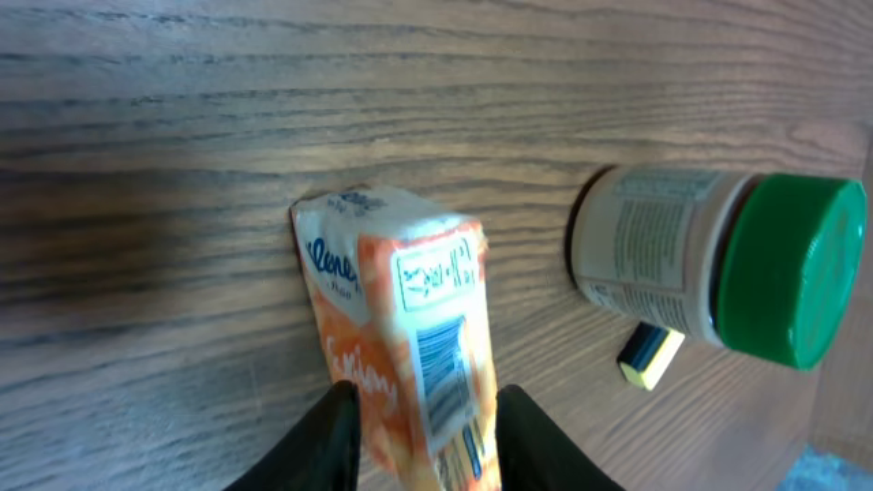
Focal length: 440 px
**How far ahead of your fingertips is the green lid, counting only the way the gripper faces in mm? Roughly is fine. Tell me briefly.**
The green lid is 46mm ahead.

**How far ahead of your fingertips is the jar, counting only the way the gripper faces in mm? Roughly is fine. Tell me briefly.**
The jar is 60mm ahead.

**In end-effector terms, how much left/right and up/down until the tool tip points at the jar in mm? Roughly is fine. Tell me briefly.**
Shift 93mm right and 8mm up.

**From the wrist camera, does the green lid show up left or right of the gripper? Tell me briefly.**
That's right.

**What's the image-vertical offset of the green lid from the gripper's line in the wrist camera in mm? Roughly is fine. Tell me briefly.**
Moving 14mm up aligns it.

